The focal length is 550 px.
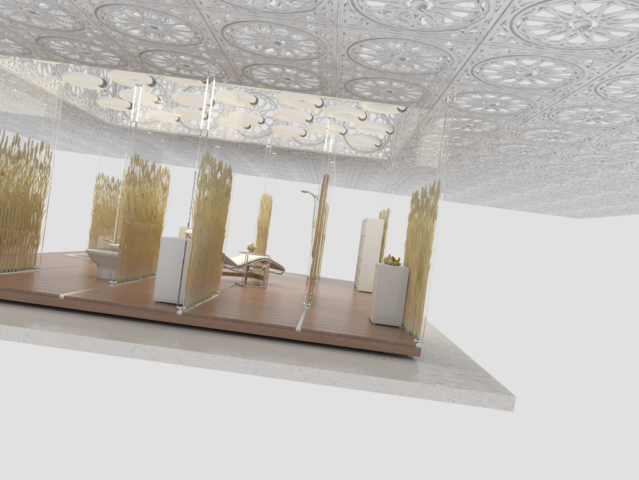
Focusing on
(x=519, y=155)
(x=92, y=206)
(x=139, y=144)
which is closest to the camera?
(x=139, y=144)

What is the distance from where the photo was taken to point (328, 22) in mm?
4751

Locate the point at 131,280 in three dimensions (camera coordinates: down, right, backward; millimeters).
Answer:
(557, -2604, -7659)

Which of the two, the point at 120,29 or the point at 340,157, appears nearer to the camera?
the point at 120,29

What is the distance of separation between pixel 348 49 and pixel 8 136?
415 centimetres

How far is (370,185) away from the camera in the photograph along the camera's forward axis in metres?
17.5

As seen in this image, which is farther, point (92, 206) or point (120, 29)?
point (92, 206)

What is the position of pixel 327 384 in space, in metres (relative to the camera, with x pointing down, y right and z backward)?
(1.24, 0.07, -4.75)

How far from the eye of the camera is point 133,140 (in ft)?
23.8

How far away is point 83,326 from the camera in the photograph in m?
5.19

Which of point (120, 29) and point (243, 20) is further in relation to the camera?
point (120, 29)

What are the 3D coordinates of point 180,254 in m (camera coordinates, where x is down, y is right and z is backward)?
(0.16, -1.54, -6.13)

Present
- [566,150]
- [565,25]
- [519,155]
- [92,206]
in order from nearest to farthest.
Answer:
[565,25], [566,150], [519,155], [92,206]

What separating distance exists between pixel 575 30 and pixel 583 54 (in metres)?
0.52

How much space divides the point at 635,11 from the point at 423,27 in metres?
1.54

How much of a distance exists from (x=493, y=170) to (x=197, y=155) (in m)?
7.39

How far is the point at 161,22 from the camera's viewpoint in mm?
5333

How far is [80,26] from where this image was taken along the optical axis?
227 inches

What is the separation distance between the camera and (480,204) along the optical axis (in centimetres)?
1865

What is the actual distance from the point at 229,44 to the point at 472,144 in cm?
485

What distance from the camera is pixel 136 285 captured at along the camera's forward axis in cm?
739

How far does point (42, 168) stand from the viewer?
7344 millimetres

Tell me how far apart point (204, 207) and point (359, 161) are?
7.08m
